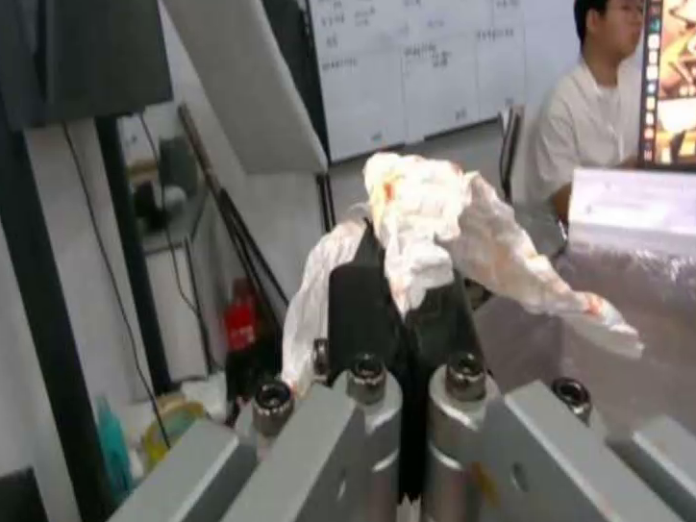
Seen from the camera, the spot at pixel x=109, y=173 lies at a depth of 1.2 meters.
The estimated depth of the spot at pixel x=248, y=78 from the camera is 1.5 meters.
Measured in 3D, the distance from the spot at pixel x=158, y=260 to the spot at pixel x=486, y=0 is 2.2 meters.
The camera sees the spot at pixel x=671, y=269 at a depth of 0.3 meters.
The 3D distance between the spot at pixel x=248, y=78 and the spot at pixel x=109, y=173 comes to 0.5 meters.
Seen from the camera, the spot at pixel x=337, y=82 lies at a depth of 2.7 meters.
In this image, the depth of the spot at pixel x=158, y=260 is roughly 1.7 meters.
The distance from the spot at pixel x=337, y=82 to the spot at pixel x=509, y=61 is 1.1 meters.
